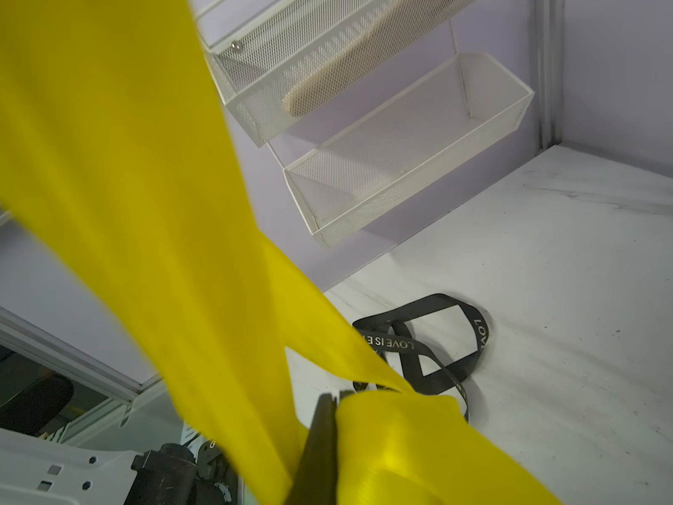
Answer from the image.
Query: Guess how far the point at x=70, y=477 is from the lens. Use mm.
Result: 252
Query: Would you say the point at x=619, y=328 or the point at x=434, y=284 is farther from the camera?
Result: point at x=434, y=284
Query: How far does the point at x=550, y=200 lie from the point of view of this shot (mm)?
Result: 462
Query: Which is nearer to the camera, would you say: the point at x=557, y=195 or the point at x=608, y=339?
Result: point at x=608, y=339
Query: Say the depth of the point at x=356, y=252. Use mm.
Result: 577
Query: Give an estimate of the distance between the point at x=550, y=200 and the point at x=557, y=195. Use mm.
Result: 13
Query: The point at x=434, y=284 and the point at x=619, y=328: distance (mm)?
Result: 212
